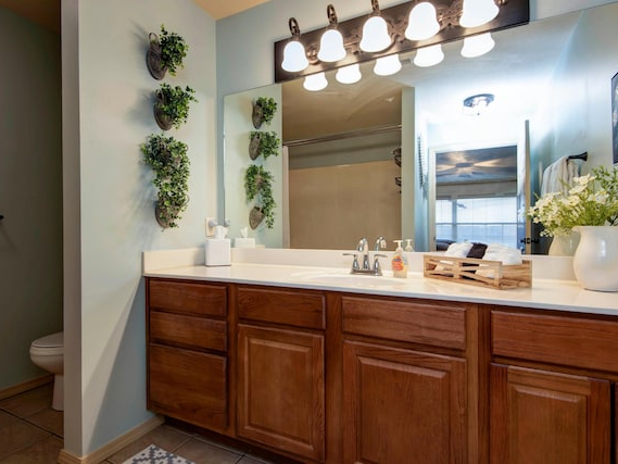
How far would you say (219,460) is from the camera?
4.92ft

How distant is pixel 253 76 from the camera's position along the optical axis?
2.10 m

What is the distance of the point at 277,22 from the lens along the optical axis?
2014 millimetres

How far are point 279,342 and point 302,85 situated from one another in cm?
146

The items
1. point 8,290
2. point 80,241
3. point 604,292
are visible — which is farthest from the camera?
point 8,290

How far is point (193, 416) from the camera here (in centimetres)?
157

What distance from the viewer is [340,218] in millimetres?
1850

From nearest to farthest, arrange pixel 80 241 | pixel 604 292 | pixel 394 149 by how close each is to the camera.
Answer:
1. pixel 604 292
2. pixel 80 241
3. pixel 394 149

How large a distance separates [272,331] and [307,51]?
155 centimetres

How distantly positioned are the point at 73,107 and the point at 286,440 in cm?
170

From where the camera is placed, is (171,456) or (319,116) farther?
(319,116)

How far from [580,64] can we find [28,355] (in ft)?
11.3

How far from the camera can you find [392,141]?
1.74 meters

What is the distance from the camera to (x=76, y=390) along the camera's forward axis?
1445 mm

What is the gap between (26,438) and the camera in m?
1.63

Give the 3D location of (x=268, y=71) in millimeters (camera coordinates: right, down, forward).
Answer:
(-253, -1007, 2062)

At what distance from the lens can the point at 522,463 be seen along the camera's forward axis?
1.00 meters

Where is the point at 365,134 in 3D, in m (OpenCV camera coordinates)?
(0.31, -0.53, 1.81)

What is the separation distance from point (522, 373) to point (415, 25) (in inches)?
60.6

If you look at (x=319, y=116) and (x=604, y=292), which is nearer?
(x=604, y=292)

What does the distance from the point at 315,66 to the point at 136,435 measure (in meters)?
2.19

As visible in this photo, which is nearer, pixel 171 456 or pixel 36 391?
pixel 171 456

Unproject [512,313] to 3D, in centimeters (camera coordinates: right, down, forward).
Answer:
(61, 25, 102)
